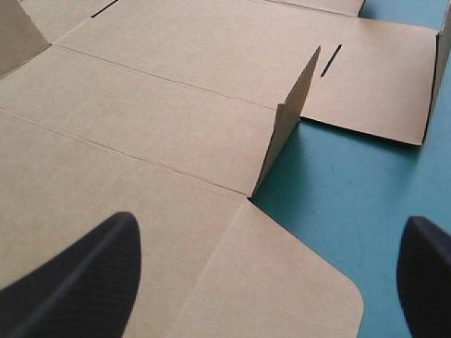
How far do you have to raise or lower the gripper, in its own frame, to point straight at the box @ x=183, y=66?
Go 3.1 centimeters down.
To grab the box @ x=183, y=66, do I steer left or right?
Left, as far as I can tell.
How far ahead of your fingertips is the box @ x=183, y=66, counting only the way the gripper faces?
34.1 centimeters from the fingertips.
